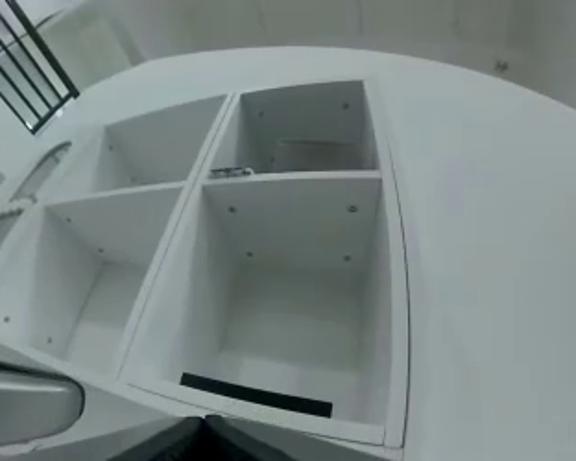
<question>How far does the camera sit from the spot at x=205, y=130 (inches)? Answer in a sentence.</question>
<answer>The depth is 28.1 inches.</answer>
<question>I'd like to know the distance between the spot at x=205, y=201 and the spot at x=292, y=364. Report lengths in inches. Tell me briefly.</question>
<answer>Somewhere around 13.0 inches.</answer>
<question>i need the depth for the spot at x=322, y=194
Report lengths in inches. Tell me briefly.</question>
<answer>17.0 inches or so.</answer>
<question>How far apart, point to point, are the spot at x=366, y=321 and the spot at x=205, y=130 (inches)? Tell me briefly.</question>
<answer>About 23.4 inches, straight-line.</answer>
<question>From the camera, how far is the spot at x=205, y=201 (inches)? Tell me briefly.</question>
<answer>17.8 inches.</answer>
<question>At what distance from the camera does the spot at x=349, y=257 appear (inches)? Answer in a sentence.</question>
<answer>Its depth is about 21.5 inches.</answer>
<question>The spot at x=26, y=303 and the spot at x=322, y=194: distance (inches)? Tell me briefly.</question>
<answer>Roughly 25.9 inches in a straight line.</answer>
